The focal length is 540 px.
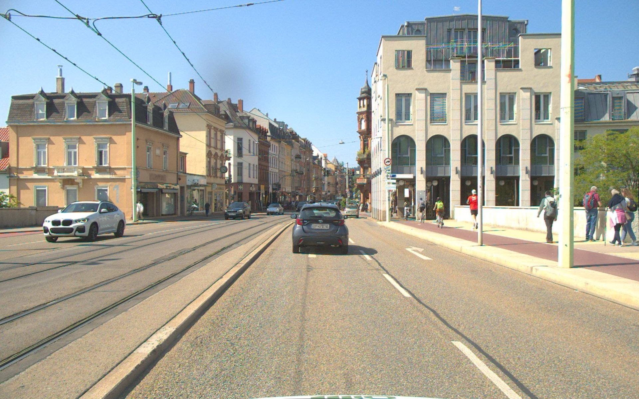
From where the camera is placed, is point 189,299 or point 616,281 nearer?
point 189,299

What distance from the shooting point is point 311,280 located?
10.7m

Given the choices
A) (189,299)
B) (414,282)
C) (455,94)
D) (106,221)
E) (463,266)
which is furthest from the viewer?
(455,94)

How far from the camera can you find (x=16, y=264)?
1316 centimetres

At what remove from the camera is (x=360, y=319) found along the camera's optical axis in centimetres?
721

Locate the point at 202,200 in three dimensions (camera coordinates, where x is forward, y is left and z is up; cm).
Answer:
(6563, 1487, -55)

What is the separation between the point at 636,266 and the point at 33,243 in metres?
21.2

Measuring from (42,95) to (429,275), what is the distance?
1798 inches

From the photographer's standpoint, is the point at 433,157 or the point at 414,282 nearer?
the point at 414,282

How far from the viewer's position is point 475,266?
13.5 m

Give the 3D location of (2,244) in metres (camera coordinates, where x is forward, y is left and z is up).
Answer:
(21.71, 13.03, -1.86)

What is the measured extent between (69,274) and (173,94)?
61201mm

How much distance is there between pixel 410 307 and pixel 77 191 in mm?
45060

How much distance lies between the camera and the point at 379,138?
1866 inches

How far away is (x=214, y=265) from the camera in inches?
494

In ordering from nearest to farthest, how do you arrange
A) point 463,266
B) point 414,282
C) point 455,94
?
point 414,282
point 463,266
point 455,94

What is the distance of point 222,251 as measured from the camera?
54.4ft

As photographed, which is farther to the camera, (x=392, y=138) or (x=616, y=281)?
(x=392, y=138)

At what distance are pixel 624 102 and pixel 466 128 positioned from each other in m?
13.4

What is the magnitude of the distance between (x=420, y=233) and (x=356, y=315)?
18.0m

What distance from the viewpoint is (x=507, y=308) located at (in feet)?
26.4

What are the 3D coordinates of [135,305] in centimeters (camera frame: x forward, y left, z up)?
(761, 268, -147)

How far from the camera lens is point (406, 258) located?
15.3 m
